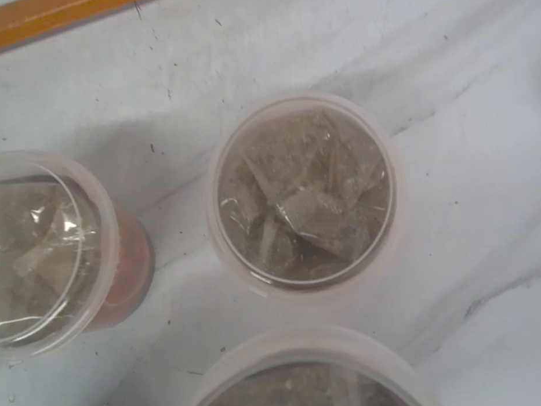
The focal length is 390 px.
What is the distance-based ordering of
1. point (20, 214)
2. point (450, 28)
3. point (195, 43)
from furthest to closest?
point (195, 43)
point (450, 28)
point (20, 214)

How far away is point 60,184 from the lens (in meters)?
0.17

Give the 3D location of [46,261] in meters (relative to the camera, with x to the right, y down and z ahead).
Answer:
(-0.084, 0.021, 0.156)

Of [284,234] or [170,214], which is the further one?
[170,214]

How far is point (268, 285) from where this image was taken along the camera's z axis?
0.14 m

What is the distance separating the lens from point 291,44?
0.23 meters

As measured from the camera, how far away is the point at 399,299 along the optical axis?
0.18m

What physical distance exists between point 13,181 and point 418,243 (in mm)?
180

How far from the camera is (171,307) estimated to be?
20.4cm

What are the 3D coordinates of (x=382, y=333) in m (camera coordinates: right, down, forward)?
(0.055, 0.060, 0.182)

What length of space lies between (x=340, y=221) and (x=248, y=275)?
3.9 cm

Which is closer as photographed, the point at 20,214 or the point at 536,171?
the point at 20,214

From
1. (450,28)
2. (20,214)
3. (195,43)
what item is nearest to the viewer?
(20,214)

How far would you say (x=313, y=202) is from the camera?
0.472ft

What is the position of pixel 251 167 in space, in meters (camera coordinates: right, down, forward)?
(-0.006, -0.012, 0.152)

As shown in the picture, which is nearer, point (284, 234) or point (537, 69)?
point (284, 234)

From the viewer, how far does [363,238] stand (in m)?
0.13

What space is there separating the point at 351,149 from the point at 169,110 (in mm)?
126

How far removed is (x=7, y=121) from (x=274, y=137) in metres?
0.18

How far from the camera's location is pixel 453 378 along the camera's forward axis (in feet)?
0.56

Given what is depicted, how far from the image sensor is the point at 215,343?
0.640ft

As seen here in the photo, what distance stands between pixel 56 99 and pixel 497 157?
249mm

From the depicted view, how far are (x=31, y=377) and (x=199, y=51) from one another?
0.615ft
